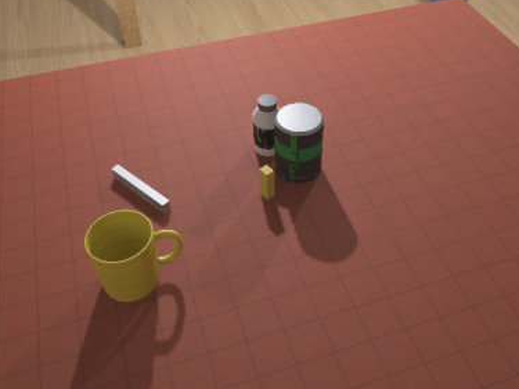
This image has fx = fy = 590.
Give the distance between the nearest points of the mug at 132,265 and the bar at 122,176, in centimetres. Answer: 8
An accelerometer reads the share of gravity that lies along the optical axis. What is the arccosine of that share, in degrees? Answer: 42
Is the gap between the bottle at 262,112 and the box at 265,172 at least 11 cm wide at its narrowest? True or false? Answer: False
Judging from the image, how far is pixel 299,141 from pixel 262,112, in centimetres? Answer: 10
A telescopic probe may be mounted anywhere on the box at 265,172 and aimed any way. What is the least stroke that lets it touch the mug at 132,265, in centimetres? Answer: 16
